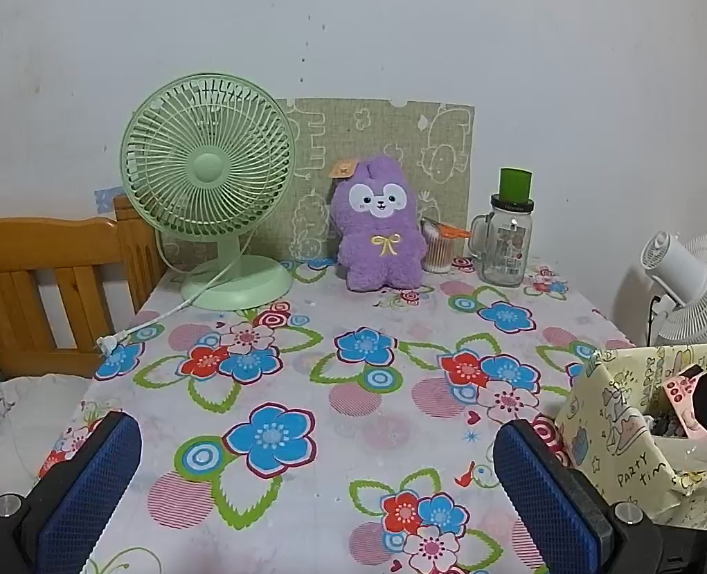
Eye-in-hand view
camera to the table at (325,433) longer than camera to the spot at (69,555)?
yes
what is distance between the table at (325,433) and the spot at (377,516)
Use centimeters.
10.3
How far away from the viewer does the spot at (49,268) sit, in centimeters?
66.1
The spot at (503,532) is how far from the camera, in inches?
10.7
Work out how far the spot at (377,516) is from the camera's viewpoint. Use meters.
0.291
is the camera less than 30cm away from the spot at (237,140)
no
